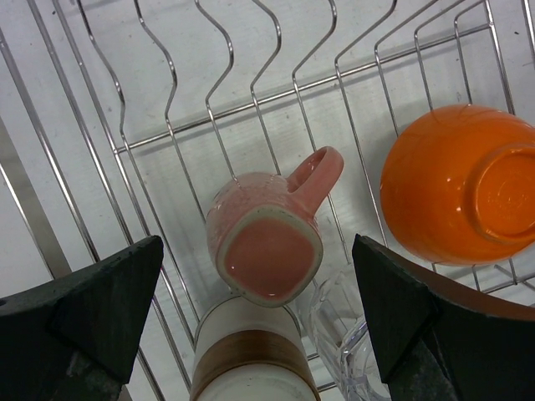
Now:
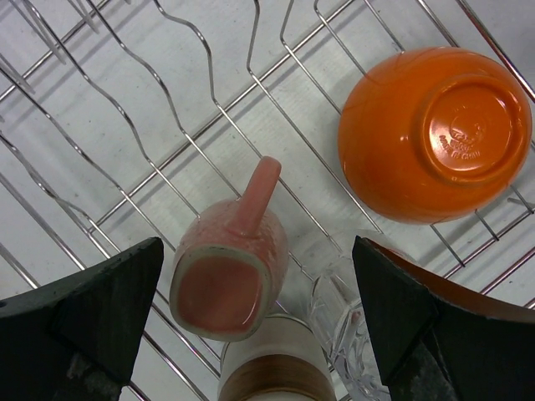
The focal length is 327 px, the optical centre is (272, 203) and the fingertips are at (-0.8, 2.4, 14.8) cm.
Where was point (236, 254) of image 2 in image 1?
[300, 226]
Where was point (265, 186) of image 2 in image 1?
[332, 174]
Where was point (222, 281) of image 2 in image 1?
[278, 247]
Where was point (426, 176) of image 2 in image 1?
[463, 221]
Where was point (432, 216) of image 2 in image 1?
[438, 256]
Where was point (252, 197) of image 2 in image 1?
[319, 179]
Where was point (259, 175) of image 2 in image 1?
[328, 162]
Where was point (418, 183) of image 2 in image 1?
[447, 223]
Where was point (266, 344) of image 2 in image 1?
[256, 320]
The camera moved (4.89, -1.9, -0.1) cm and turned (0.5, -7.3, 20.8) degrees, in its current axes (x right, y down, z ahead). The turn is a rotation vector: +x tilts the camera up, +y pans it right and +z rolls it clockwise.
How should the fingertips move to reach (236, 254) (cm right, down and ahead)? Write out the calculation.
In image 1: (300, 226)
Lens distortion: small
With the camera's turn undone = (300, 226) rotated by (-0.5, 7.3, -20.8) degrees = (349, 210)
Disparity in x = 349 − 236 = 113 px
Pixels from centre = 349 − 272 = 77 px
Depth = (focal length × move right − pixels from centre × move ahead) ÷ disparity = (327 × 4.89 − 77 × (-0.1)) ÷ 113 = (1599.03 − (-7.7)) ÷ 113 = 1606.73 ÷ 113 = 14.2 cm
Right of the camera = (x − centre x) × depth ÷ focal length = (236 − 272) × 14.2 ÷ 327 = -1.6 cm
Down from the camera = (y − centre y) × depth ÷ focal length = (254 − 203) × 14.2 ÷ 327 = 2.2 cm
Offset = (right, down, depth) − fingertips = (-1.6, 2.2, 14.2) − (-0.8, 2.4, 14.8) = (-0.8, -0.2, -0.6) cm
Would closing now pinch that exact spot? yes
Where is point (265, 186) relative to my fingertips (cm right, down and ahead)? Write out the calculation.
In image 1: (332, 174)
Lens distortion: small
With the camera's turn undone = (332, 174) rotated by (-0.5, 7.3, -20.8) degrees = (361, 148)
Disparity in x = 361 − 265 = 96 px
Pixels from centre = 361 − 272 = 89 px
Depth = (focal length × move right − pixels from centre × move ahead) ÷ disparity = (327 × 4.89 − 89 × (-0.1)) ÷ 96 = (1599.03 − (-8.9)) ÷ 96 = 1607.93 ÷ 96 = 16.7 cm
Right of the camera = (x − centre x) × depth ÷ focal length = (265 − 272) × 16.7 ÷ 327 = -0.4 cm
Down from the camera = (y − centre y) × depth ÷ focal length = (186 − 203) × 16.7 ÷ 327 = -0.9 cm
Offset = (right, down, depth) − fingertips = (-0.4, -0.9, 16.7) − (-0.8, 2.4, 14.8) = (0.4, -3.3, 1.9) cm
Would closing now pinch that exact spot? no
